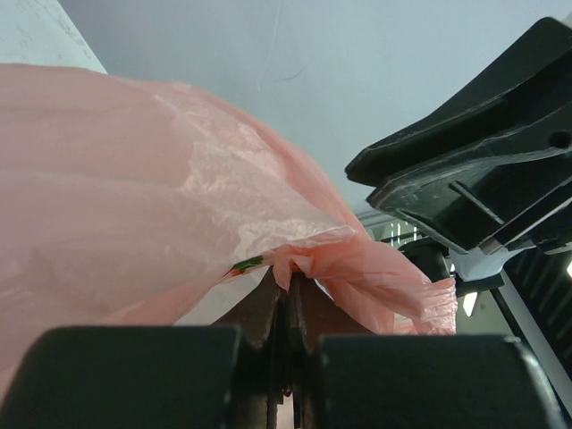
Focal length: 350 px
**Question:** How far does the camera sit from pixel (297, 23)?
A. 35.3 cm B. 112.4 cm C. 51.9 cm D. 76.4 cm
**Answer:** C

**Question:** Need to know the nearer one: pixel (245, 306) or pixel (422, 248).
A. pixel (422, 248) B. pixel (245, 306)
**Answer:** B

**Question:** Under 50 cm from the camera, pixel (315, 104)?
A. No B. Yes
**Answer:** A

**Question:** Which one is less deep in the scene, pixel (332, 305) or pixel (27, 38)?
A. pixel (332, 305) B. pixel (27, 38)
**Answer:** A

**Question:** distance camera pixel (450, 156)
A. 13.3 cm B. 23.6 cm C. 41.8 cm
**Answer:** A

